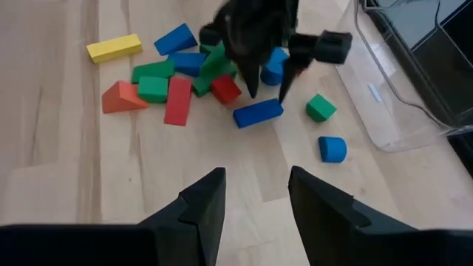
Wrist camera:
Q: If the image were flipped so that up becomes down, which side of the blue cylinder at (332, 148) would the bar be on, left or right?
A: Left.
Q: Which direction, left or right, is a sideways-moving arm going if it passes over the blue cylinder at (332, 148) before the bar?
A: Left.
